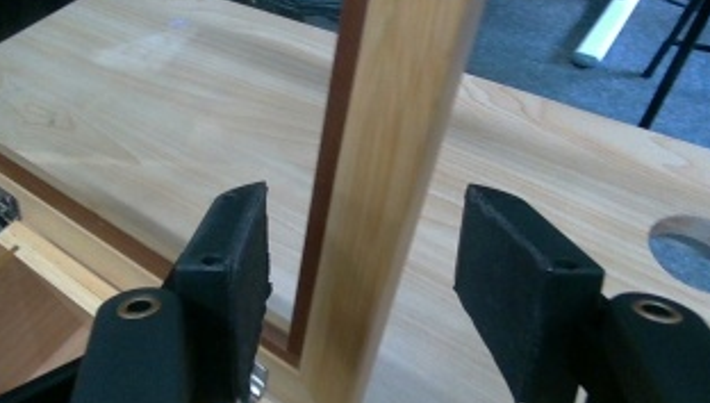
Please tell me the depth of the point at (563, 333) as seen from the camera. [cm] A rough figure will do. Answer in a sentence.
In camera coordinates, the point at (563, 333) has a depth of 8 centimetres.
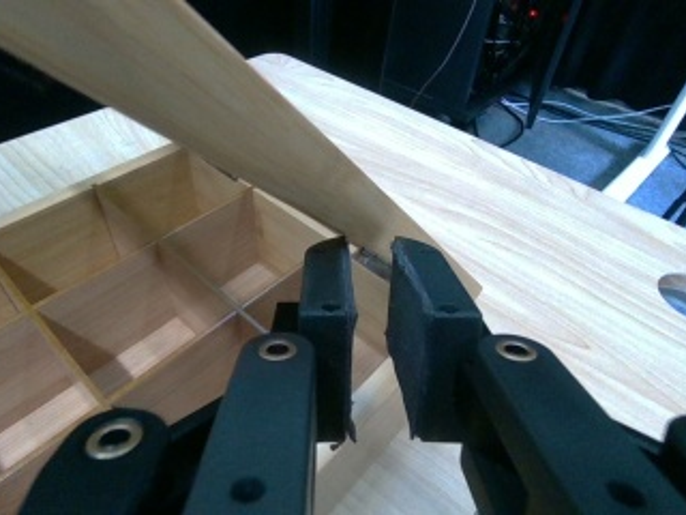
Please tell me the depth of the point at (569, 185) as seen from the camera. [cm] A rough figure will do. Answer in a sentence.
In camera coordinates, the point at (569, 185) has a depth of 45 centimetres.
